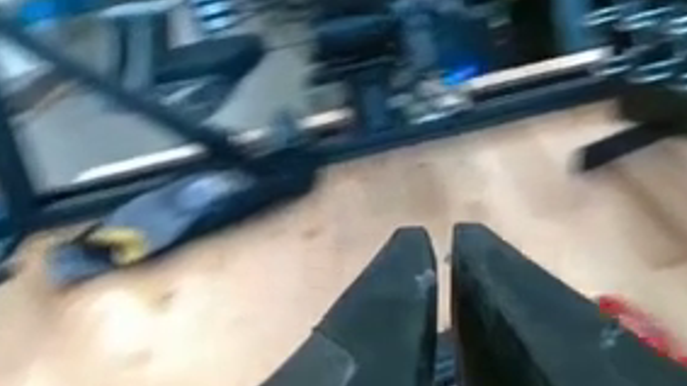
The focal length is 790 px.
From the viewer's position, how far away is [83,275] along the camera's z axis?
612mm

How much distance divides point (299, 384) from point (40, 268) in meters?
0.63

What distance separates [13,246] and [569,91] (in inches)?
21.24

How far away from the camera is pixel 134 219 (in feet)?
2.17

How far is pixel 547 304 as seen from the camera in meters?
0.08

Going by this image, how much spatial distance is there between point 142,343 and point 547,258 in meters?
0.25

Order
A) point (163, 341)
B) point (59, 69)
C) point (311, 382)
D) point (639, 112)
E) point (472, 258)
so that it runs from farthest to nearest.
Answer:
1. point (59, 69)
2. point (639, 112)
3. point (163, 341)
4. point (472, 258)
5. point (311, 382)

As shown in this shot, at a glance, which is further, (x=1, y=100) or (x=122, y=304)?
(x=1, y=100)

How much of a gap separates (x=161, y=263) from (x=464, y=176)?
241 millimetres

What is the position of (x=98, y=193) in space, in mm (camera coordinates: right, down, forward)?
(-242, -1, 789)

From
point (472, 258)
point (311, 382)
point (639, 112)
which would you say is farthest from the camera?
point (639, 112)

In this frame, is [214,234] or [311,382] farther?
[214,234]

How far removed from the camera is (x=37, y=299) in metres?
0.59

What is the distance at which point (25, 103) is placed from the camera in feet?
2.56

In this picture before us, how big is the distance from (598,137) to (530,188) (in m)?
0.10

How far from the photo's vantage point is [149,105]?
0.83 meters

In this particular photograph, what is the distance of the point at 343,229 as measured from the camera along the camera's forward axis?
0.58m

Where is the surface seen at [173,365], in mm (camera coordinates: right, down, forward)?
(-97, 98, 462)

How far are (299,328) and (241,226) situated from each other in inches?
7.00

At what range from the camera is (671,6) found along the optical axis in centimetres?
51.2

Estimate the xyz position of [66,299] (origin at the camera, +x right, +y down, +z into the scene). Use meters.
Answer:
(-0.199, 0.076, 0.579)

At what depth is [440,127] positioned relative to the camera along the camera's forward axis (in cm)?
72.9

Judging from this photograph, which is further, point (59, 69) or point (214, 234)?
point (59, 69)
